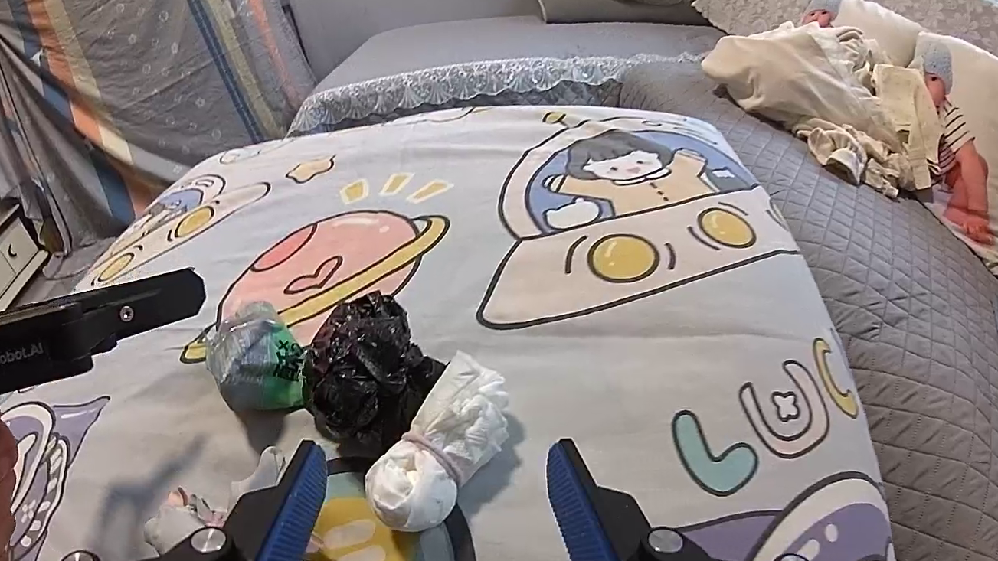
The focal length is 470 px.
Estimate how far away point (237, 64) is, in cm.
152.6
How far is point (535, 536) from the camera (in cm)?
17.5
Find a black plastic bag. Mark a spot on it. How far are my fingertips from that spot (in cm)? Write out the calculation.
Where the fingertips would meet: at (442, 457), depth ~ 12.9 cm
Black plastic bag: at (368, 377), depth ~ 19.6 cm
Ahead = object depth - fingertip depth = 19.6 - 12.9 = 6.7 cm
Right of the fingertips ~ -3.0 cm
Down from the fingertips ~ -1.6 cm
Straight-line distance = sqrt(ahead**2 + right**2 + down**2) = sqrt(6.7**2 + (-3.0)**2 + (-1.6)**2) = 7.5 cm
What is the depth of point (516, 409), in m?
0.223
